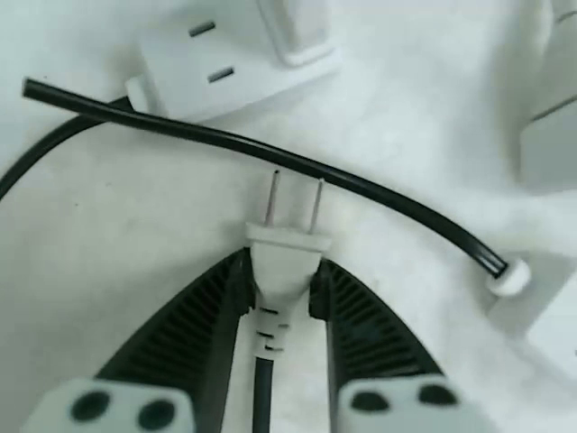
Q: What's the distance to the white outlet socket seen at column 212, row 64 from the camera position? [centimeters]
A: about 12.4 cm
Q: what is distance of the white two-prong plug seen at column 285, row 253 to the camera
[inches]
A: about 4.8 in
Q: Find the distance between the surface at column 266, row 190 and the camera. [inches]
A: about 5.2 in
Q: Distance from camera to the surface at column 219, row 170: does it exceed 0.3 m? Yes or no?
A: no
